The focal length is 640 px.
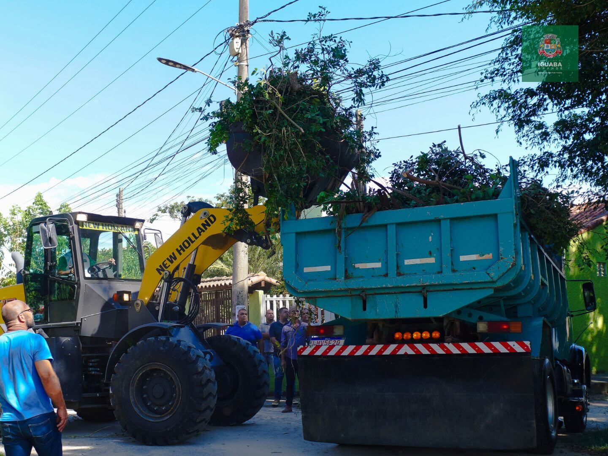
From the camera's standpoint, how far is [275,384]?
12078 millimetres

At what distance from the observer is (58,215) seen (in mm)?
9516

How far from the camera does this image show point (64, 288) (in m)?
9.57

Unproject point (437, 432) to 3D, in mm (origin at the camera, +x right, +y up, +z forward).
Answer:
(1316, -2016, 6293)

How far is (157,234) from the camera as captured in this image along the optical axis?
10273mm

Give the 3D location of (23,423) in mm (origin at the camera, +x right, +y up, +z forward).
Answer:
(-2047, -1425, 4648)

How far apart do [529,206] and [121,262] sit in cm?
627

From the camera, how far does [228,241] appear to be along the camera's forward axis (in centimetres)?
892

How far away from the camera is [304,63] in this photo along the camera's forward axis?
7715mm

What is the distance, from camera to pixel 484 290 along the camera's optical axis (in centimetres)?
618

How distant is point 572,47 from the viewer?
9648mm

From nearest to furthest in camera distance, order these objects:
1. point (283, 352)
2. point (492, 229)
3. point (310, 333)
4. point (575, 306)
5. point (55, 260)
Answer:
1. point (492, 229)
2. point (310, 333)
3. point (55, 260)
4. point (283, 352)
5. point (575, 306)

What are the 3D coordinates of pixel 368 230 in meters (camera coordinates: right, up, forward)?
(0.68, -0.02, 6.76)

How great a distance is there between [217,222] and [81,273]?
2395 millimetres

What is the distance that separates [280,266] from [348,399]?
2464 centimetres

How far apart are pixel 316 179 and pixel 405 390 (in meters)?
2.54

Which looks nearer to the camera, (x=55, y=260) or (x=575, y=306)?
(x=55, y=260)

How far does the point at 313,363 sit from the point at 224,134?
2.83 meters

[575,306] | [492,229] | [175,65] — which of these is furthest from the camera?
[575,306]

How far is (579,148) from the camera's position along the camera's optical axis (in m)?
9.98

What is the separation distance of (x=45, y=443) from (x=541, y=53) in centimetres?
902

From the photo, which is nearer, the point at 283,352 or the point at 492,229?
the point at 492,229

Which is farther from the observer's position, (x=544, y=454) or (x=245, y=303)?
(x=245, y=303)
